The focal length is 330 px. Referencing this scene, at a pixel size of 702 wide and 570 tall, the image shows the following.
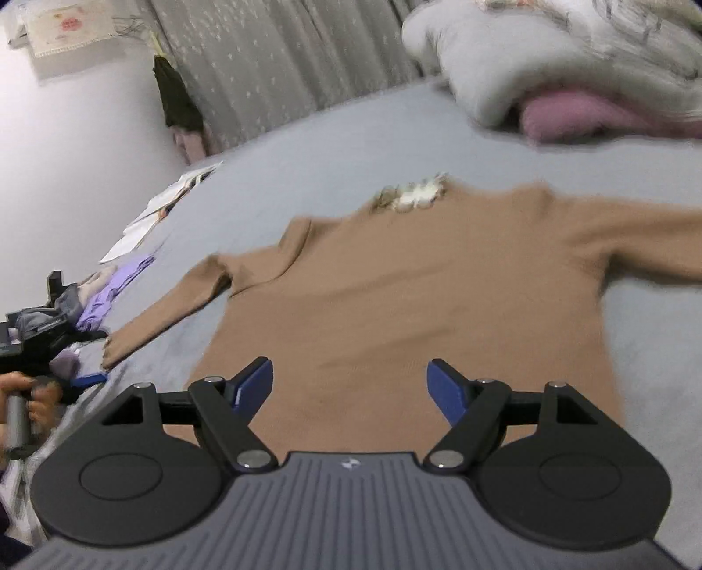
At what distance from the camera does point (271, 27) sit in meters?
1.772

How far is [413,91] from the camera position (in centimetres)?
108.5

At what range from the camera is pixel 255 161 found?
1.046 metres

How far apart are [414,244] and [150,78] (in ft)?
9.436

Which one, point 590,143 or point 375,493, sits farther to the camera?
point 590,143

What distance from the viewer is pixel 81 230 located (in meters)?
1.433

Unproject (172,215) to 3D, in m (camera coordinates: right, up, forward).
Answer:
(-0.618, 0.246, 0.982)

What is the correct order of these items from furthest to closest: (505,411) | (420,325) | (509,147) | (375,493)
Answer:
(509,147) > (420,325) > (505,411) > (375,493)

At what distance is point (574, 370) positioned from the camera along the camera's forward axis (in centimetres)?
16.6

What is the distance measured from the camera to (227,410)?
0.248 ft

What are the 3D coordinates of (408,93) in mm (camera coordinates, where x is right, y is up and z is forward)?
(220, 762, 1112)

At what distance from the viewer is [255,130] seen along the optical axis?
234.5cm

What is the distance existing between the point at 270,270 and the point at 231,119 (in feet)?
8.173

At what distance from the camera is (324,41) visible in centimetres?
182.2

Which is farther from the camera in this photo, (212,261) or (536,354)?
(212,261)

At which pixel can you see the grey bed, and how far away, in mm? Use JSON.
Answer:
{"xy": [334, 145], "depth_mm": 795}

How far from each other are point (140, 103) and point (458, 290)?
9.005 feet

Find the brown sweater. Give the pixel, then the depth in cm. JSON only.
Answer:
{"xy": [430, 303], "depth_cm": 26.2}

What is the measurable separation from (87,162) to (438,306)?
2.271 meters
